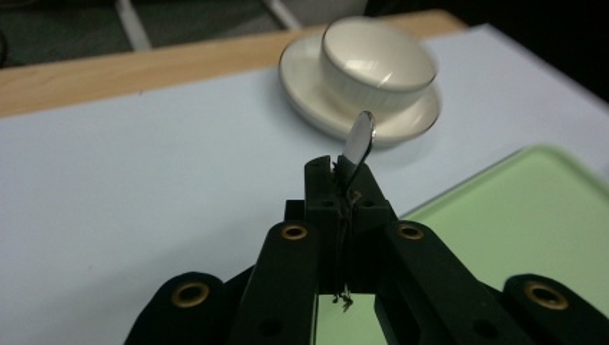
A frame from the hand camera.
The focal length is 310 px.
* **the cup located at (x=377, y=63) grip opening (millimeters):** 111
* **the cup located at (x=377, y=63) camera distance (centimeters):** 34
